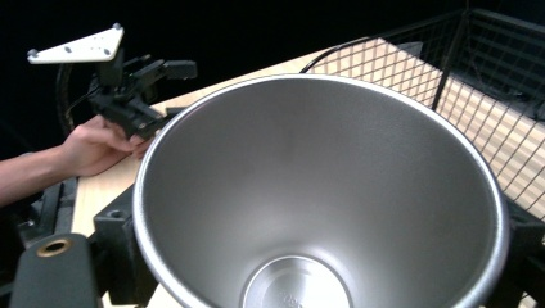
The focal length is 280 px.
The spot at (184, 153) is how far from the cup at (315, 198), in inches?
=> ~2.4 in
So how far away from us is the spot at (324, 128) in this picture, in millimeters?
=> Around 100 mm.
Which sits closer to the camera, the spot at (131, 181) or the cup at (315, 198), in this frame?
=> Going with the cup at (315, 198).
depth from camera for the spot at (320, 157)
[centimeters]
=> Depth: 10.7 cm.
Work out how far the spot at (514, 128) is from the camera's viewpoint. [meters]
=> It's roughly 0.362 m from the lens.
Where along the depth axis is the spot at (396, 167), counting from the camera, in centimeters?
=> 8.9 cm, roughly.
